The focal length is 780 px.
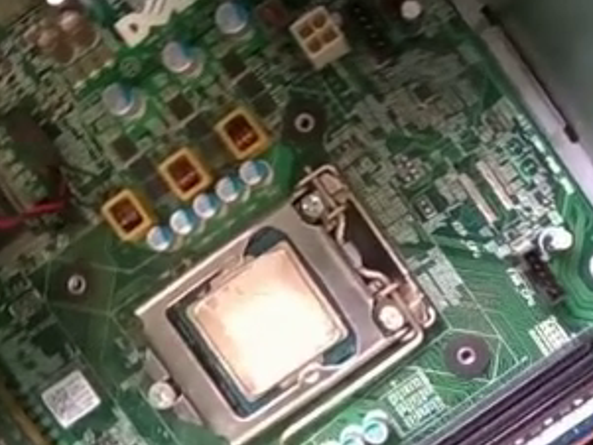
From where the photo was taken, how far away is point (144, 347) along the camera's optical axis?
215 millimetres

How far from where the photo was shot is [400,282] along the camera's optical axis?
0.20m

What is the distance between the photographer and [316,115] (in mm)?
210

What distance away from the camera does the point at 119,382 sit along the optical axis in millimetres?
216

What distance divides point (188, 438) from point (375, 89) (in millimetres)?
107

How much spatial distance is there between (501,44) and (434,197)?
0.05 m

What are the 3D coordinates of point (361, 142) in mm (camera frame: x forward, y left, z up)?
(209, -18, 21)

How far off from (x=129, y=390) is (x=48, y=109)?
0.259ft

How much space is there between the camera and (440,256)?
0.674ft

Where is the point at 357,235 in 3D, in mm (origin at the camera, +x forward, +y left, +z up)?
(206, -16, -4)

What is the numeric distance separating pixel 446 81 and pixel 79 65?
9.8 centimetres

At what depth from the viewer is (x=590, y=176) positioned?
0.687ft

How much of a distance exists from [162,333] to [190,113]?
0.06 meters

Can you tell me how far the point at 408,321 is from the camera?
0.20 m

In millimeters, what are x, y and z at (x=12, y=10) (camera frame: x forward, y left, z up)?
(222, 75, 56)

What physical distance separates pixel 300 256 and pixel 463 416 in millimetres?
61

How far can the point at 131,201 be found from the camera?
0.692 feet

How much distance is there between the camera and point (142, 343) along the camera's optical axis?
8.47 inches
